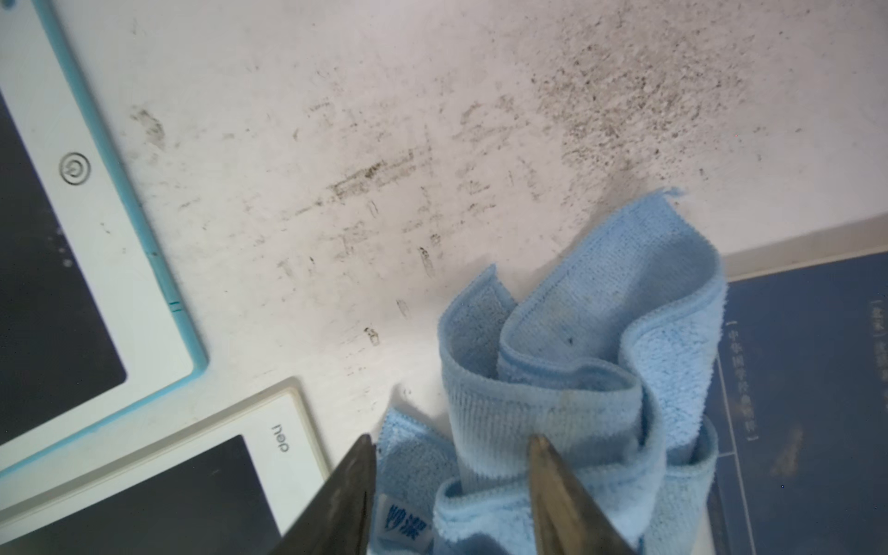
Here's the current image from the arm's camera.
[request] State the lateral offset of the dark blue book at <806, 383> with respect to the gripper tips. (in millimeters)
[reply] right by 155 millimeters
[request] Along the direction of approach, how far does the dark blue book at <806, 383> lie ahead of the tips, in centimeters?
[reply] 3.9 centimeters
